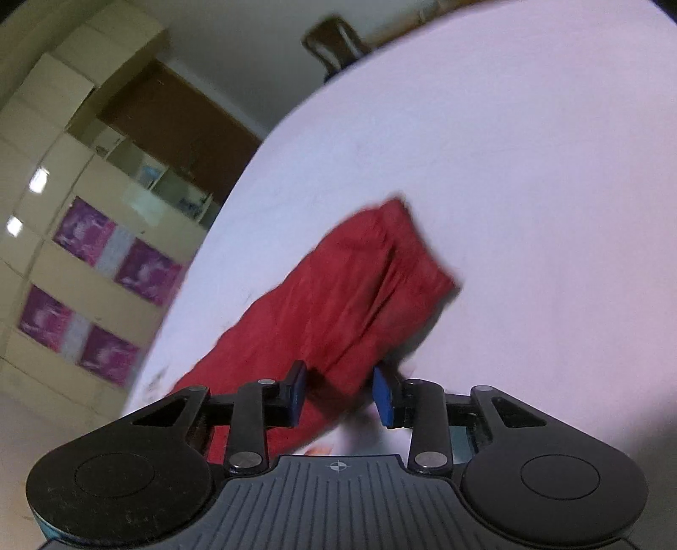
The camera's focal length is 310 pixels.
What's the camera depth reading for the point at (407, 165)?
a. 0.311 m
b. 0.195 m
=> b.
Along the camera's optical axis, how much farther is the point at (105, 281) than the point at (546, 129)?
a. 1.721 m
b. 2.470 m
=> a.
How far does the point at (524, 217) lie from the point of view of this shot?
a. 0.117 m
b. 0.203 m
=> a.
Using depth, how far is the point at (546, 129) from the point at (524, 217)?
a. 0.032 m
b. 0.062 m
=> b.
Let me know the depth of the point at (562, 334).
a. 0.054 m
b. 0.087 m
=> b.
